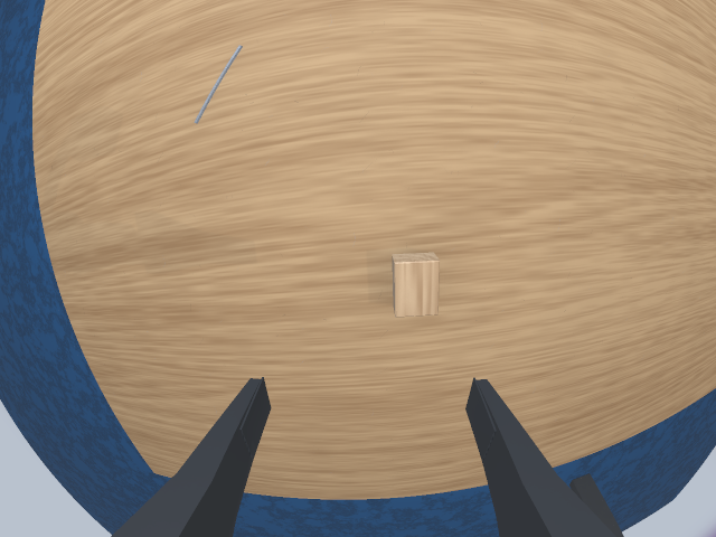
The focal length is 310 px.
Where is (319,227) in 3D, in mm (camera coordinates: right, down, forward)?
(-29, -31, 235)

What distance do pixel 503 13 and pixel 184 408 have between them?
512mm

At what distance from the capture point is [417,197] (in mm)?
226

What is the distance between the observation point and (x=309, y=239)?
238mm

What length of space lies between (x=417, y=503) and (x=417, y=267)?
1875mm

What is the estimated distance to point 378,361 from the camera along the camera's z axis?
0.271m

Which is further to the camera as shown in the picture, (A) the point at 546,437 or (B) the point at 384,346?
(A) the point at 546,437

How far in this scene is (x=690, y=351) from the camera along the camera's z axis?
0.881ft

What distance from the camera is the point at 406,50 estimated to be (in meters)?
0.191

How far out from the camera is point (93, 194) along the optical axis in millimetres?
229

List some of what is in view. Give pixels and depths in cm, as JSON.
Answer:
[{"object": "block", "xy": [415, 284], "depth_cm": 22.2}]

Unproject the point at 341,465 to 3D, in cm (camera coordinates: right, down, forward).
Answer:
(-1.9, 23.6, 32.1)

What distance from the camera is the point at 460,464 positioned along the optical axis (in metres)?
0.318

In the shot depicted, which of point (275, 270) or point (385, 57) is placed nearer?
point (385, 57)

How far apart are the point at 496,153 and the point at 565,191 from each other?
0.073 m

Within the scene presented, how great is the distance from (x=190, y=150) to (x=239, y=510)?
2310mm

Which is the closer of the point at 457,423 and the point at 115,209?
the point at 115,209

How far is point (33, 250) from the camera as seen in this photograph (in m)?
1.036
